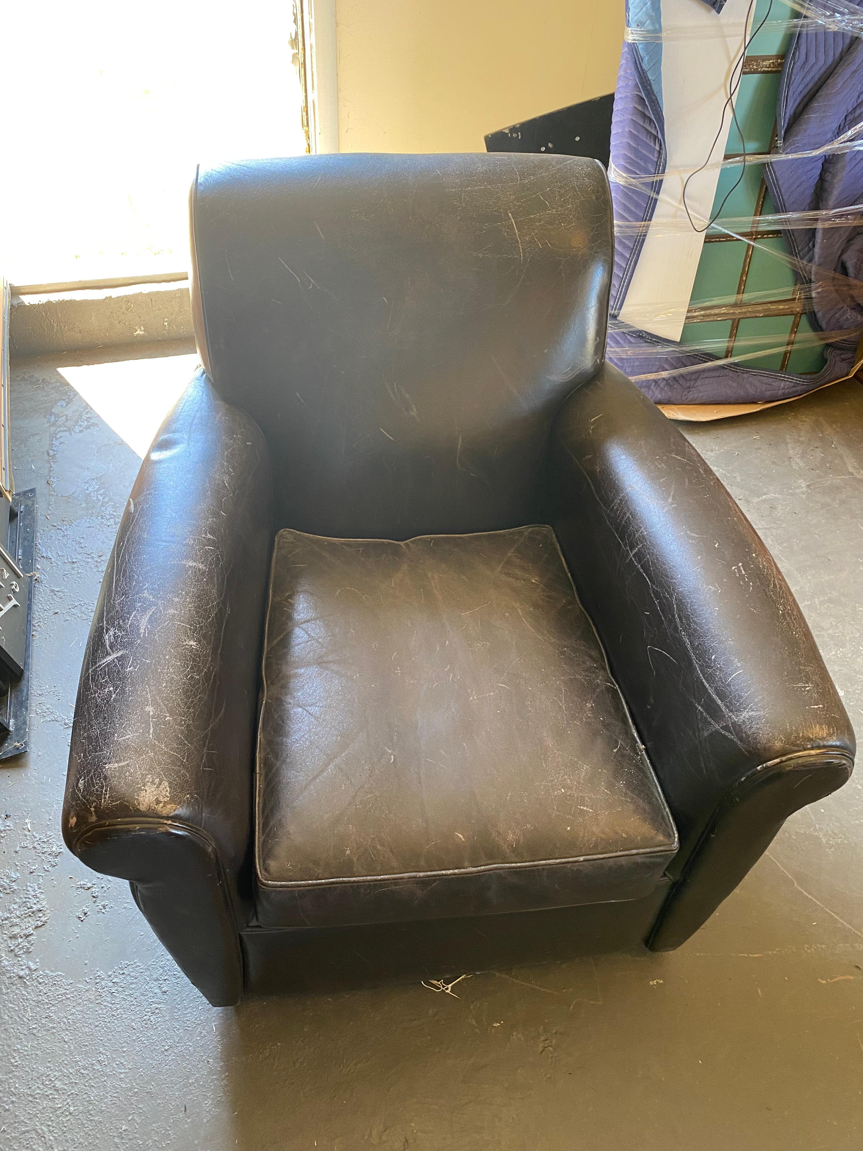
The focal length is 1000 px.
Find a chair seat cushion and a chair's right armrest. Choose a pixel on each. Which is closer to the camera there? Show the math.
Chair seat cushion: at (442, 737), depth ~ 134.2 cm
Chair's right armrest: at (178, 686), depth ~ 116.5 cm
Comparison: 116.5 < 134.2
Answer: chair's right armrest
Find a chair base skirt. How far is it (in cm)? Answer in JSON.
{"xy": [441, 947], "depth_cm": 139.4}
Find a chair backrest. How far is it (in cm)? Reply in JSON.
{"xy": [403, 327], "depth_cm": 154.2}
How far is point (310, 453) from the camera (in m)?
1.602
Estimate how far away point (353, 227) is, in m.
1.483
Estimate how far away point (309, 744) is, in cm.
132.8
